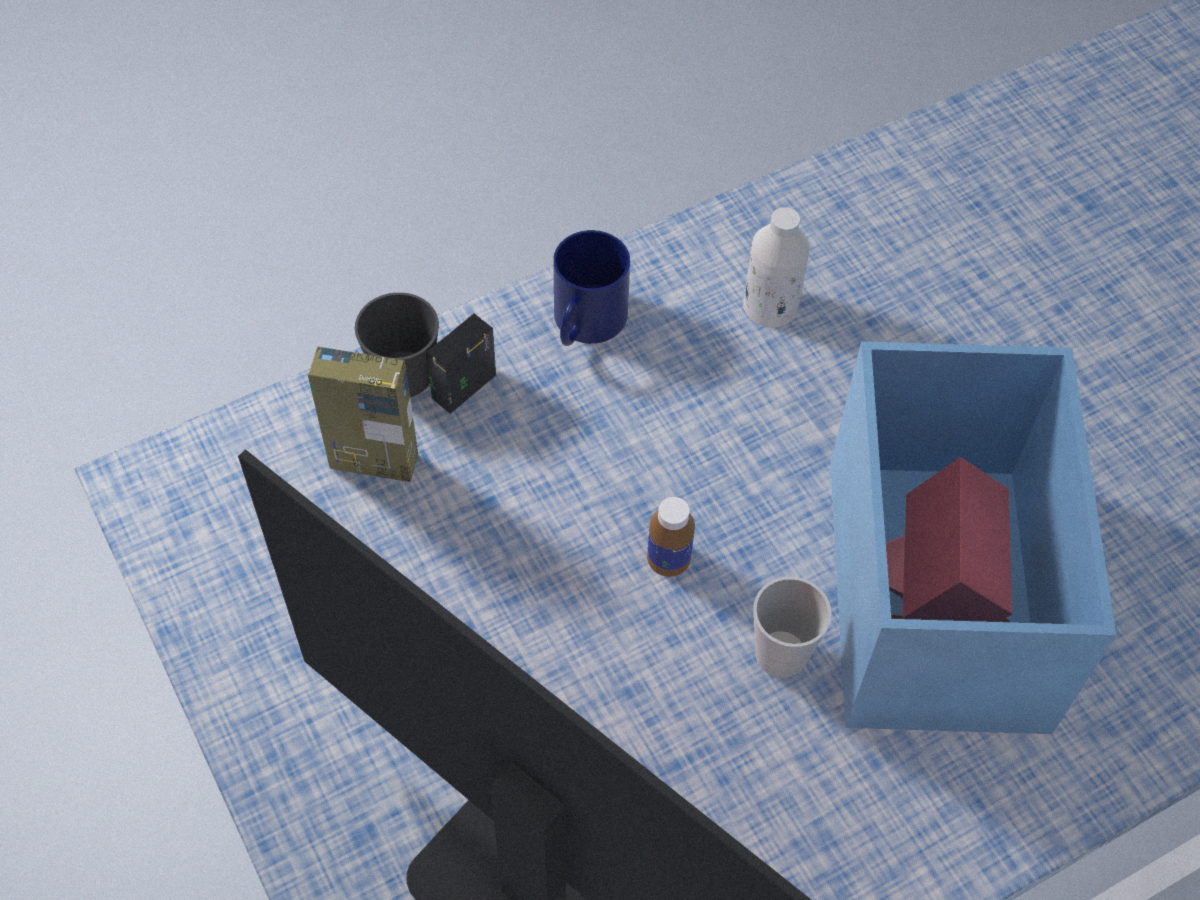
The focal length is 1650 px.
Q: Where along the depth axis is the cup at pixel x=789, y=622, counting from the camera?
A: Approximately 163cm
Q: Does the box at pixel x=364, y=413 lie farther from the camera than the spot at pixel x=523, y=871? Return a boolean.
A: True
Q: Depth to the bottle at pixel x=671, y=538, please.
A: Approximately 162cm
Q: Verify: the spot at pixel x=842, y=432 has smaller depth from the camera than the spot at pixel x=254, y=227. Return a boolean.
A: True
